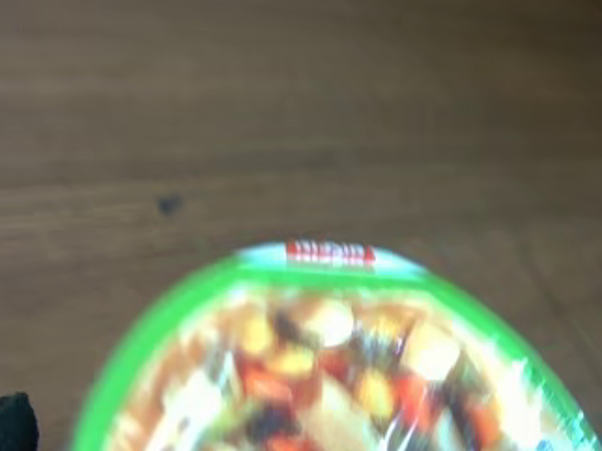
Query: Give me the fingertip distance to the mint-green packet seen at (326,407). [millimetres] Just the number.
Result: 3
